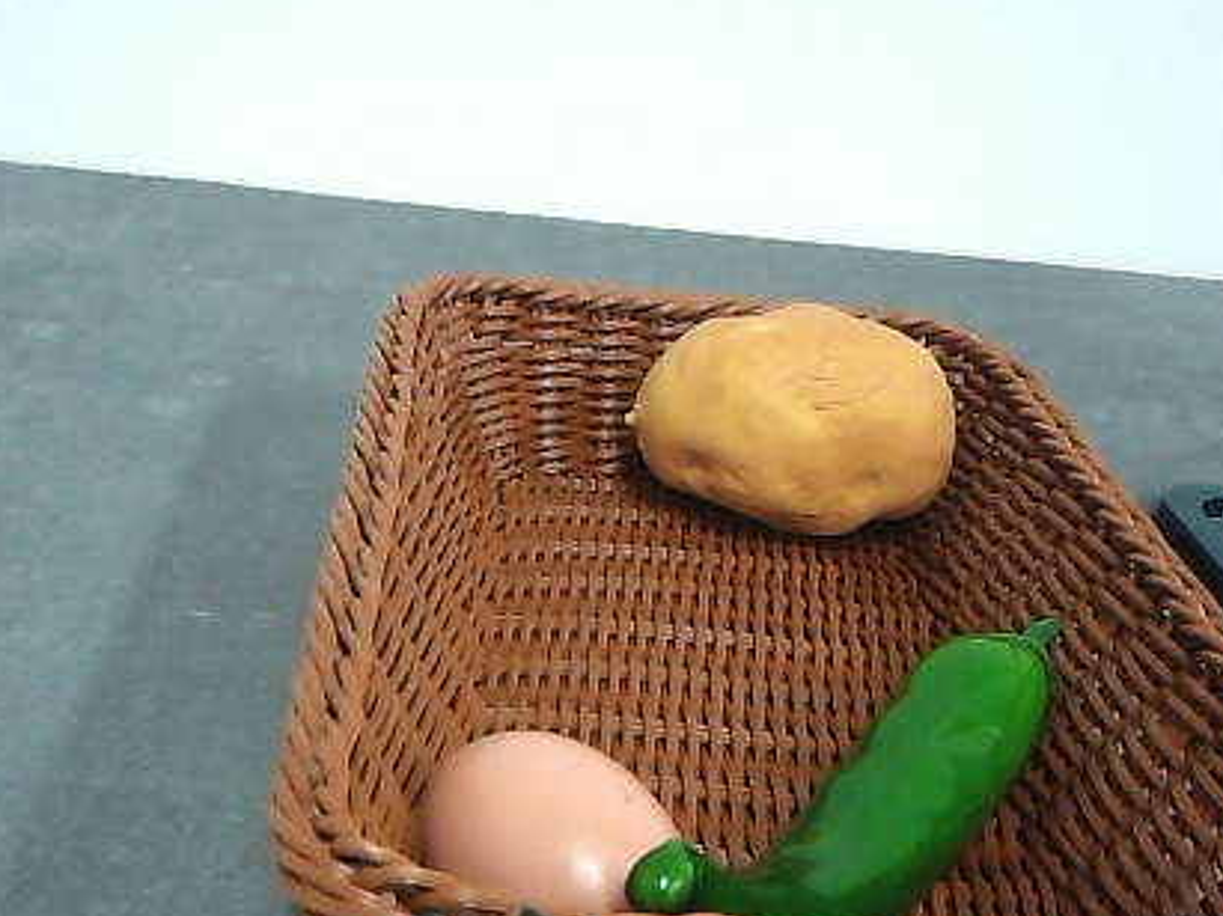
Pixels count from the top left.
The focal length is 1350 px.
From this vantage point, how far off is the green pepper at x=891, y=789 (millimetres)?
279 millimetres

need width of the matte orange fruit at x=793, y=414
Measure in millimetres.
91 millimetres

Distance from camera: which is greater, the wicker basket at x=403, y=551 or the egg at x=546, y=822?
The wicker basket

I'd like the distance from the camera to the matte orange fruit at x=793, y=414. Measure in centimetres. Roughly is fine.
38 centimetres

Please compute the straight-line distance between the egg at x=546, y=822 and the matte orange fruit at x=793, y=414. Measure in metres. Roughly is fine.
0.18 metres

